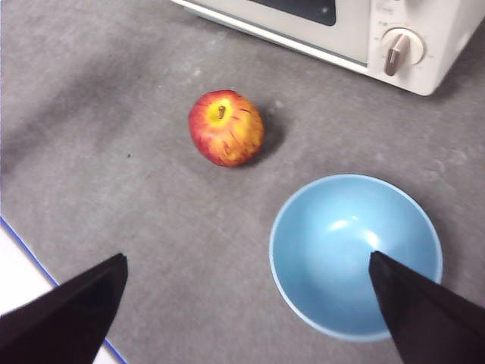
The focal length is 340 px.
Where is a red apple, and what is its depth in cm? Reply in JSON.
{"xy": [226, 127], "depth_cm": 31.9}
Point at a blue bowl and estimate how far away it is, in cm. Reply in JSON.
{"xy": [355, 253], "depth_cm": 29.9}
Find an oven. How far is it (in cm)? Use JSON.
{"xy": [356, 30], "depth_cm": 30.8}
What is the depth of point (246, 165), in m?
0.366
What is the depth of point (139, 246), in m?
0.357
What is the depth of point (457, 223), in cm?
29.3
